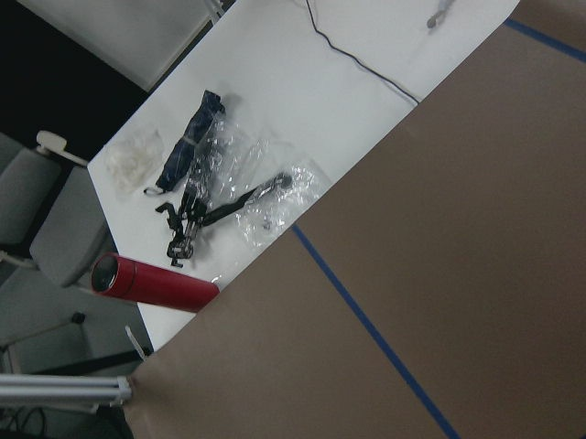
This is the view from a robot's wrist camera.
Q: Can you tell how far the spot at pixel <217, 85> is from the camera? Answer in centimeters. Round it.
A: Relative to the camera, the spot at pixel <217, 85> sits at a depth of 99 centimeters.
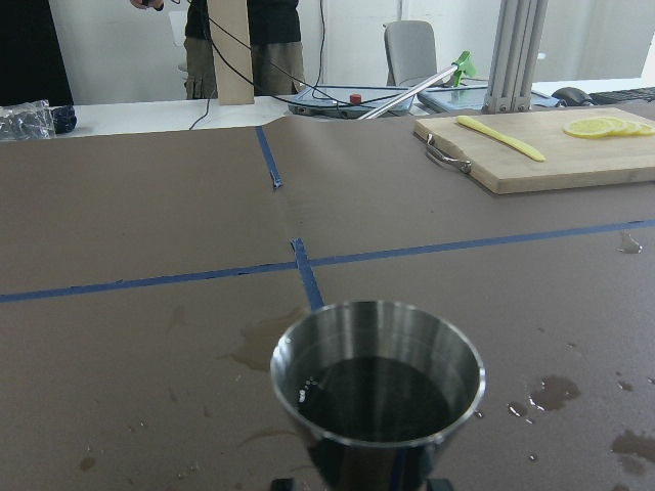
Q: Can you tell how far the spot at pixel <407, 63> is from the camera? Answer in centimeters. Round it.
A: Relative to the camera, the spot at pixel <407, 63> sits at a depth of 208 centimeters.
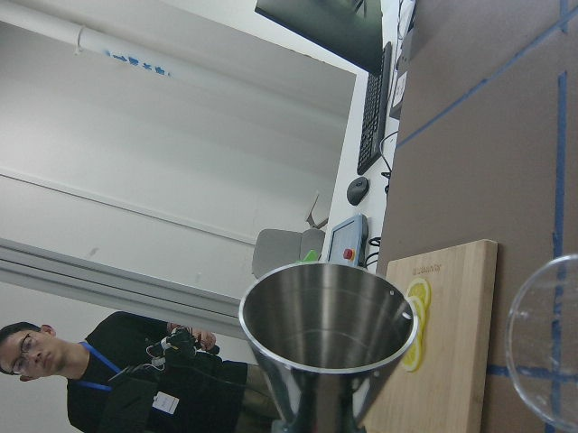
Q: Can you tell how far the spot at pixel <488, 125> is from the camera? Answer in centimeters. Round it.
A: Relative to the camera, the spot at pixel <488, 125> sits at a depth of 57 centimeters.
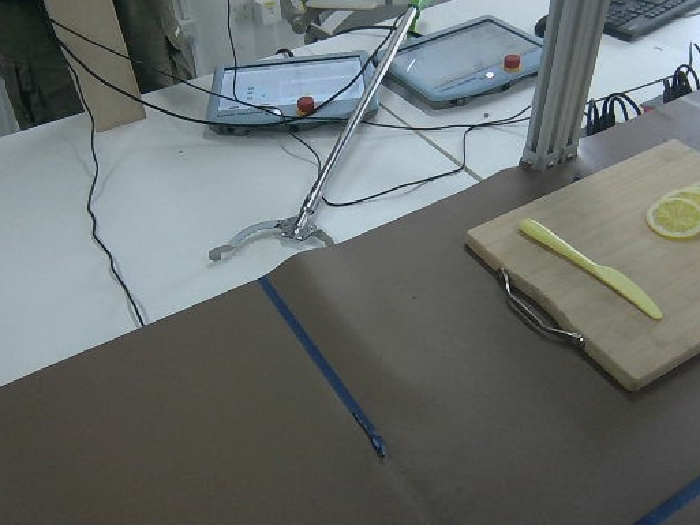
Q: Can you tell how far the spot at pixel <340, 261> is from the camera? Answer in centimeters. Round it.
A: Relative to the camera, the spot at pixel <340, 261> sits at a depth of 69 centimeters.
